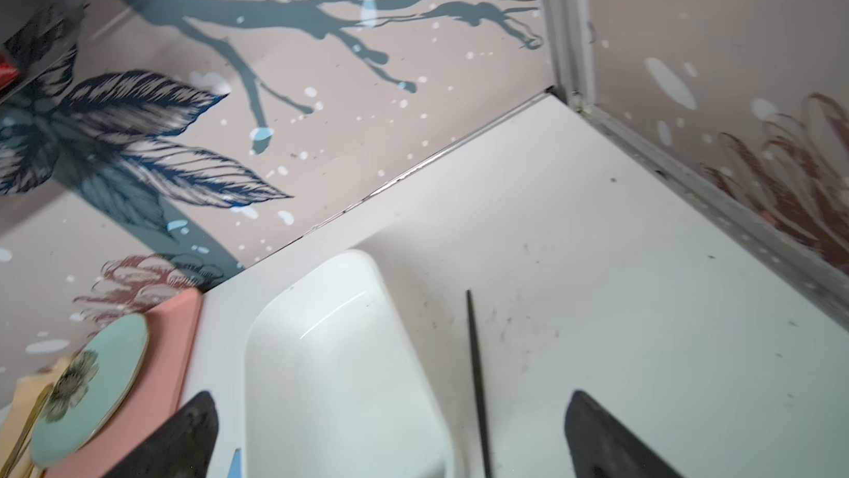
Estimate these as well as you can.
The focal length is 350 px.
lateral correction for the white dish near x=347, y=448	Left.
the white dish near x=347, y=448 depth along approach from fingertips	5.0 inches.
